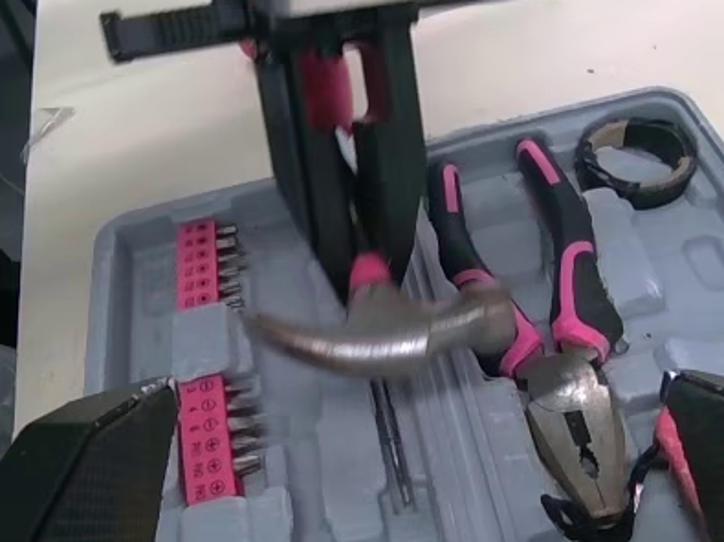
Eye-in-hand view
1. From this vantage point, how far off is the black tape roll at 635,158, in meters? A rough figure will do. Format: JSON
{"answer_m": 0.29}
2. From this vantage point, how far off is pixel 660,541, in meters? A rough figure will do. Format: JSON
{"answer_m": 0.20}
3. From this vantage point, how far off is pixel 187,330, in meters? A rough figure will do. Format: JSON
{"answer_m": 0.26}
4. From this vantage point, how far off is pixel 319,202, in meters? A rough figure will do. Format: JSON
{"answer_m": 0.19}
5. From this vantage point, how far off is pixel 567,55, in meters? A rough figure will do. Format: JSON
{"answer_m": 0.36}
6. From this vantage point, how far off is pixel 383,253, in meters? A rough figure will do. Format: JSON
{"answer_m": 0.20}
